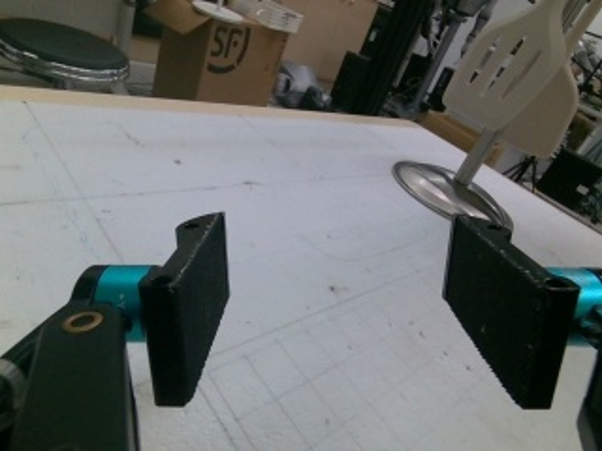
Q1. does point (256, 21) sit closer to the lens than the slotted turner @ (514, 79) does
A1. No.

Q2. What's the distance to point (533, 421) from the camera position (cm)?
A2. ~21.7 centimeters.

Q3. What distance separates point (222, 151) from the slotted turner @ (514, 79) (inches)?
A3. ~11.0 inches.

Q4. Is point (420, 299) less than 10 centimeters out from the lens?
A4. No.

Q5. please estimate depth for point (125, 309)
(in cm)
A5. ~7.5 centimeters.

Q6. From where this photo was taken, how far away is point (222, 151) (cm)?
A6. ~35.4 centimeters.

